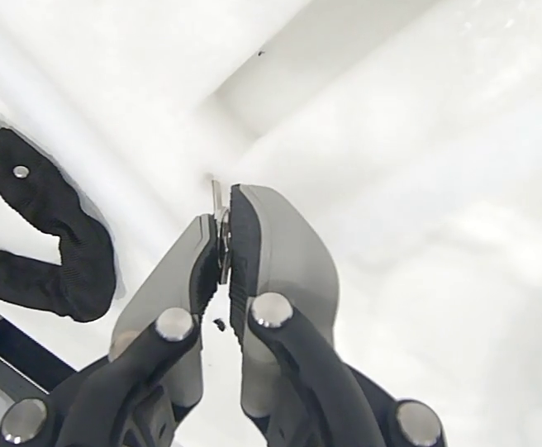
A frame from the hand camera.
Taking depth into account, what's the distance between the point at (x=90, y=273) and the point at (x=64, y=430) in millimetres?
183 millimeters.
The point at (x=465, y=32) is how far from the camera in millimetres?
131 millimeters.
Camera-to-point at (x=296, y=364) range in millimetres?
78 millimeters.
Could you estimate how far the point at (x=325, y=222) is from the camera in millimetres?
188 millimeters.
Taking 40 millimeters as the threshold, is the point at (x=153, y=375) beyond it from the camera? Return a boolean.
True
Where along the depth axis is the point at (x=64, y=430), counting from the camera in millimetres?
62 millimeters.
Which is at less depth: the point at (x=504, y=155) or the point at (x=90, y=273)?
The point at (x=504, y=155).
